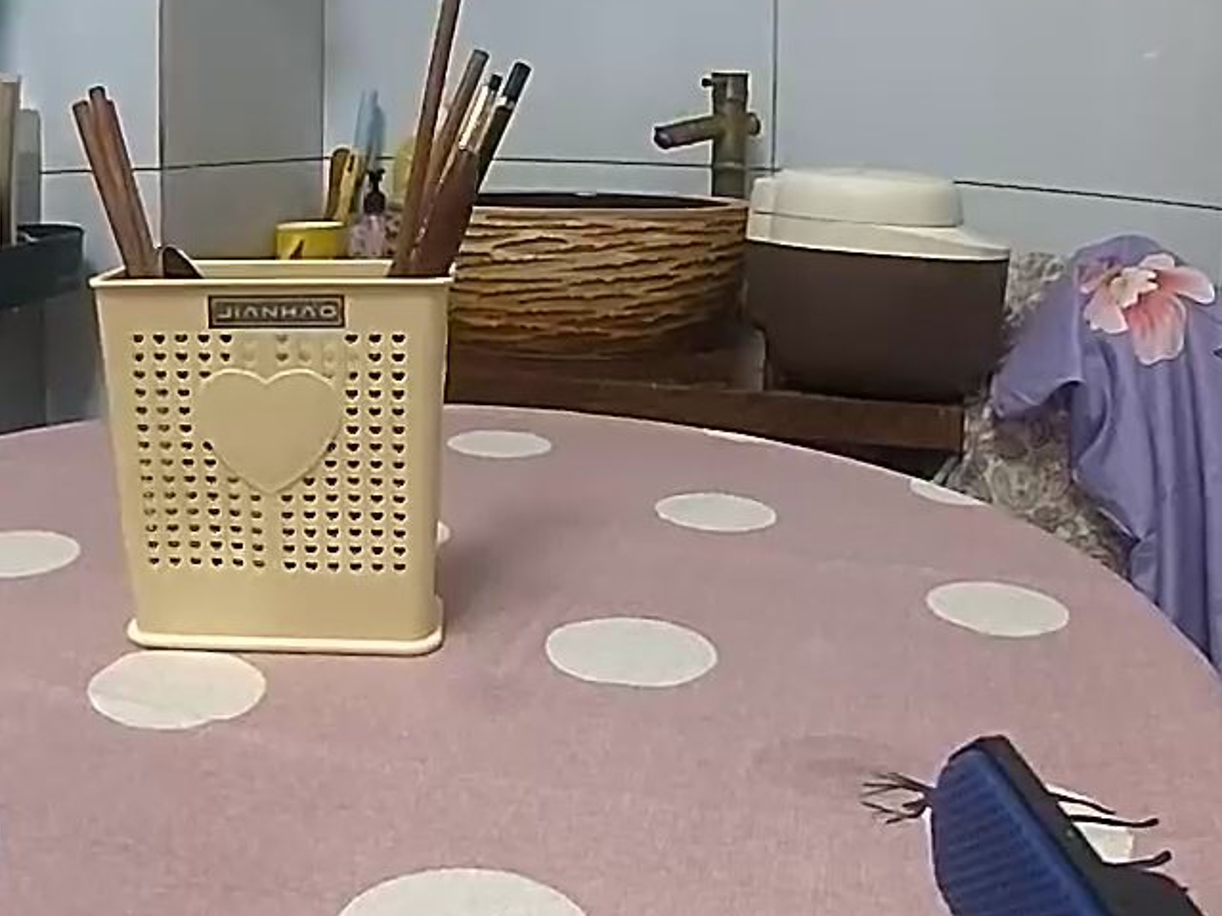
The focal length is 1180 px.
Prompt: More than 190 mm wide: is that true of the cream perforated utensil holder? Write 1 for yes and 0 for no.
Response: 0

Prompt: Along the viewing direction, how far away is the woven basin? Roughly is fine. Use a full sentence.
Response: The camera is separated from the woven basin by 1054 mm.

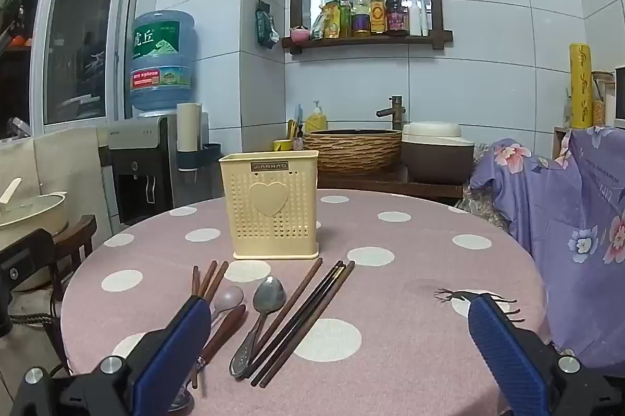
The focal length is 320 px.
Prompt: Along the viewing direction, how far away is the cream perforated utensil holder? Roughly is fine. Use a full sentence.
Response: The camera is separated from the cream perforated utensil holder by 442 mm.

